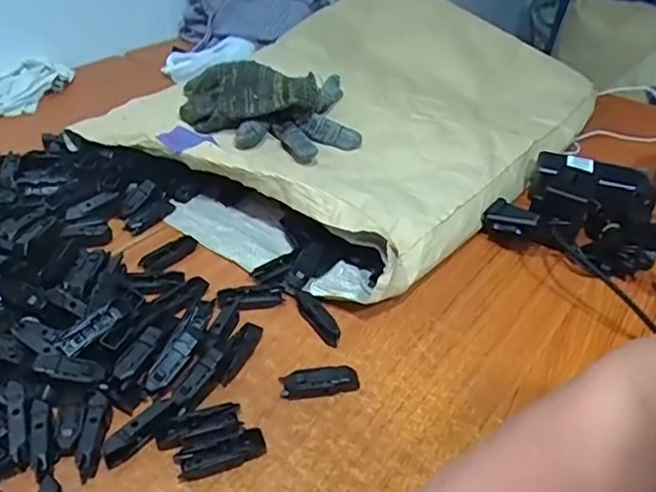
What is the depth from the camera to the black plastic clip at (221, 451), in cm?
44.0
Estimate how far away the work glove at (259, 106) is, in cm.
75.2
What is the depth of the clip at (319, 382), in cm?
49.6
